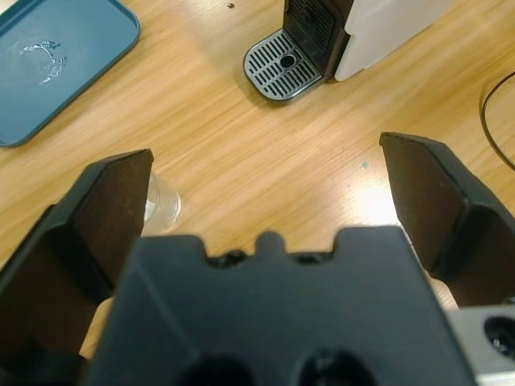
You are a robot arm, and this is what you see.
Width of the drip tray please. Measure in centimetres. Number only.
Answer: 7.2
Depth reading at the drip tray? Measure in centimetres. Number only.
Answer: 36.0
